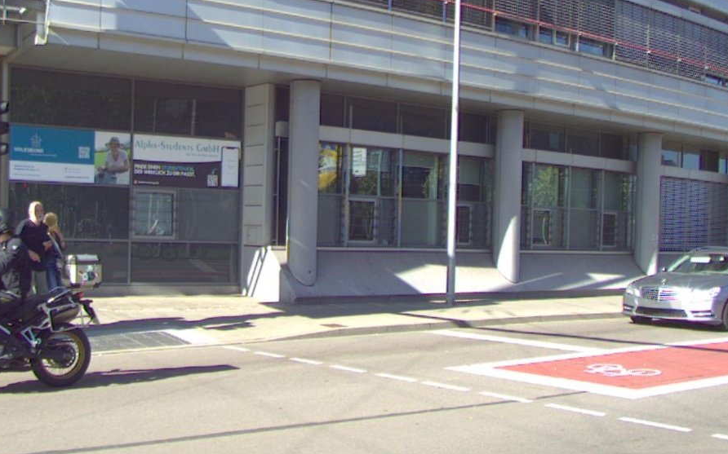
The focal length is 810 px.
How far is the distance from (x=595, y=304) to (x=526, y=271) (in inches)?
93.7

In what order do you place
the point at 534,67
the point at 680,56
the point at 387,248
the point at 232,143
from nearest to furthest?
the point at 232,143
the point at 387,248
the point at 534,67
the point at 680,56

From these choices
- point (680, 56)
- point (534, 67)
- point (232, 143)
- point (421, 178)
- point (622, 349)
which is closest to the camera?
point (622, 349)

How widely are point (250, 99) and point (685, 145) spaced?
15297 mm

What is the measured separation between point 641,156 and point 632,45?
3.55 metres

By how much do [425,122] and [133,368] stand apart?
11642 mm

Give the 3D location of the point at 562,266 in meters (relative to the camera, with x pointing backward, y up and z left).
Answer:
(-21.29, -0.97, -4.82)

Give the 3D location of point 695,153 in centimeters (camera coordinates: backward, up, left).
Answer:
(-2693, 217, -994)

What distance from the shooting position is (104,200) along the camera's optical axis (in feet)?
50.0

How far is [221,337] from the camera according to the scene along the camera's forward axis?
11.5 m

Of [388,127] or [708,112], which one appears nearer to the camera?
[388,127]

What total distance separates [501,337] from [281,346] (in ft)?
12.0

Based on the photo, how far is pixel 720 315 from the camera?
15.4m

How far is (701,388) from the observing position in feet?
28.9

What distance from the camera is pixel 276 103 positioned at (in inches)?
647

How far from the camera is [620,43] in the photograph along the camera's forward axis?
21.7m

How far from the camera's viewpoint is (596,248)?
75.0 ft

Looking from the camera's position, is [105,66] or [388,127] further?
[388,127]

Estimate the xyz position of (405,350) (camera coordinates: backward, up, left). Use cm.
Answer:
(-1081, -155, -51)

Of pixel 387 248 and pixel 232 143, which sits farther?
pixel 387 248

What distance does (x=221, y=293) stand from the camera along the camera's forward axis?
16.3 metres

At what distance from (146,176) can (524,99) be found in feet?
29.0

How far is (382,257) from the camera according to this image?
58.2ft
